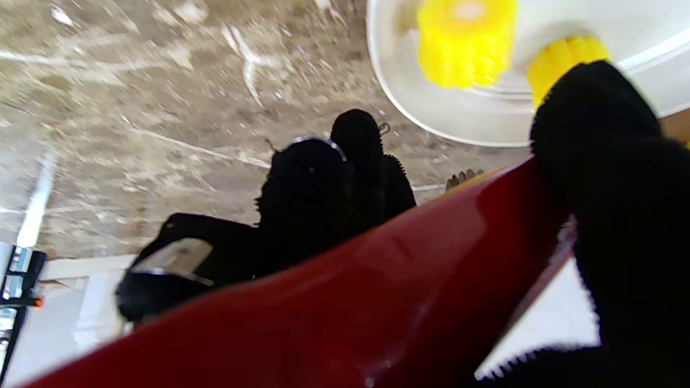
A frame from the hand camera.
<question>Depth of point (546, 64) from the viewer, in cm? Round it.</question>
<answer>approximately 21 centimetres</answer>
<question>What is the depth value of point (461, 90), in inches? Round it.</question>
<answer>approximately 9 inches</answer>
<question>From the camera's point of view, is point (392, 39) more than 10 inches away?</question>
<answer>no</answer>
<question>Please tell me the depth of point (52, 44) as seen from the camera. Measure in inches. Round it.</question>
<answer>approximately 8 inches</answer>
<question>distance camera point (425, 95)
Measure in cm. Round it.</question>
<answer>approximately 22 centimetres</answer>
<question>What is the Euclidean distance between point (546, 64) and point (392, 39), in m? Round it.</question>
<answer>approximately 0.11 metres</answer>
